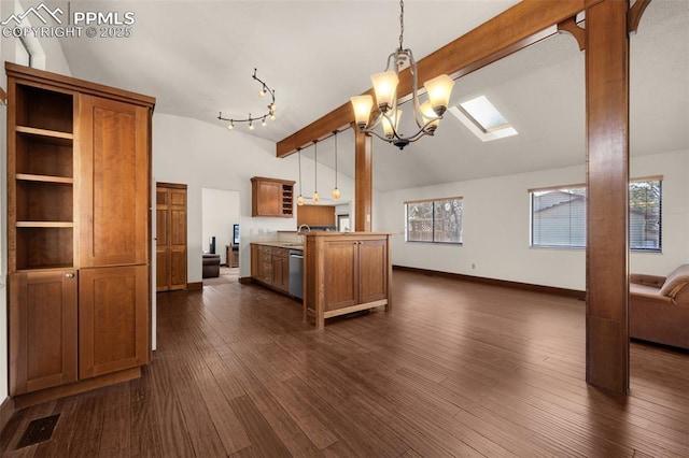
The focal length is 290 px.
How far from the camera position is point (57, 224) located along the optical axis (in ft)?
6.53

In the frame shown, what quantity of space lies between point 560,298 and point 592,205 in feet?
11.7

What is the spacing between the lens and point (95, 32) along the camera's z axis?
10.5 feet

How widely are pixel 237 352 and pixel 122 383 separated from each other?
87 centimetres

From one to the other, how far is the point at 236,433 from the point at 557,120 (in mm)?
5169

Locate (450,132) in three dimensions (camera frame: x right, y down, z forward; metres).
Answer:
(1.87, -1.70, 5.10)

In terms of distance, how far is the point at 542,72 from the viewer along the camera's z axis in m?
3.45

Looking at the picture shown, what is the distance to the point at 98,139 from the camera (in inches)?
83.1

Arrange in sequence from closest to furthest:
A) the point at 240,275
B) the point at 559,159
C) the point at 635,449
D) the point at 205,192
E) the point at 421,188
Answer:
the point at 635,449 < the point at 559,159 < the point at 240,275 < the point at 421,188 < the point at 205,192

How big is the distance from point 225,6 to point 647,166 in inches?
239

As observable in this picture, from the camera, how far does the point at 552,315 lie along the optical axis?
393 cm

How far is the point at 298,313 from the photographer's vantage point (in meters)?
4.06

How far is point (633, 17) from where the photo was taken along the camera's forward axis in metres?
2.05

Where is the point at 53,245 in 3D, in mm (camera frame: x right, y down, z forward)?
(-2236, 128, 2225)

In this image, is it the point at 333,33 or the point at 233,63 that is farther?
the point at 233,63

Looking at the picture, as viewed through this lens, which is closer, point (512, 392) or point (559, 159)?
point (512, 392)

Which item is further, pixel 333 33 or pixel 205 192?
pixel 205 192

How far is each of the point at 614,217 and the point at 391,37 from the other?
106 inches

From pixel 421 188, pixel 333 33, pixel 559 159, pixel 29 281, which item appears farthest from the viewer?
pixel 421 188

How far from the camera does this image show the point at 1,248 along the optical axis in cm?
177

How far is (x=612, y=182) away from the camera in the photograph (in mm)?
2070

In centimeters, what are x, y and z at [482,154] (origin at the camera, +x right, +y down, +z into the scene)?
(261, -141, 548)

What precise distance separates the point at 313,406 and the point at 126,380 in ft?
4.99
